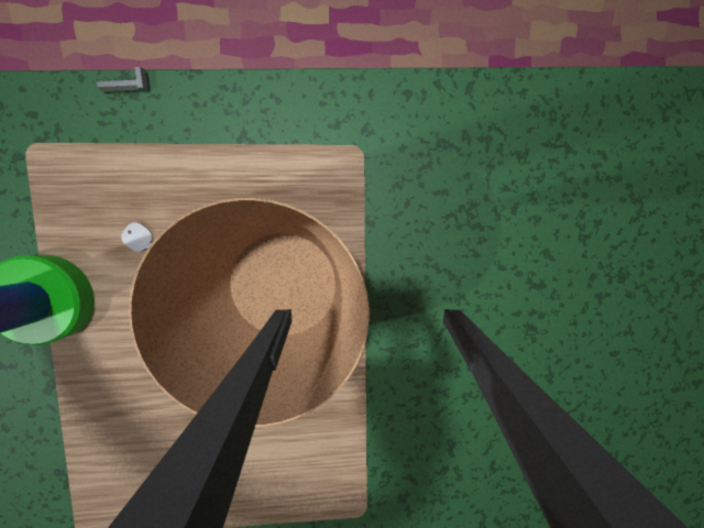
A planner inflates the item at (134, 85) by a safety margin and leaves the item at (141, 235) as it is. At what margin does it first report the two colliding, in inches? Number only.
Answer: 5.0
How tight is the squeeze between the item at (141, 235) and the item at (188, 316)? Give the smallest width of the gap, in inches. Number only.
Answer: 2.6
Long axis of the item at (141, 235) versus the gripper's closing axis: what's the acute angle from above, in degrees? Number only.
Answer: 39
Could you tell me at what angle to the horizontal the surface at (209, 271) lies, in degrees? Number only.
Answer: 75
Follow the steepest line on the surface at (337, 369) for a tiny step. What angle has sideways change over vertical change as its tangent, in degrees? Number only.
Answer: 4
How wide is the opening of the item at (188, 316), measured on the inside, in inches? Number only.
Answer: 6.1
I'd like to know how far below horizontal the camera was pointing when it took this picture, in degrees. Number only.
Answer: 83
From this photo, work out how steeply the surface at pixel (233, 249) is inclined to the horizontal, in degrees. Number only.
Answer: 71
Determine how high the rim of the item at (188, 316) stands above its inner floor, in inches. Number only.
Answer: 4.6
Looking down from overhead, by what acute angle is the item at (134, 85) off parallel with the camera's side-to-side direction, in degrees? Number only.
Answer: 5
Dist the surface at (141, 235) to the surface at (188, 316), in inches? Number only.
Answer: 4.5
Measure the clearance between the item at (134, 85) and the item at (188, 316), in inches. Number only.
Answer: 6.6
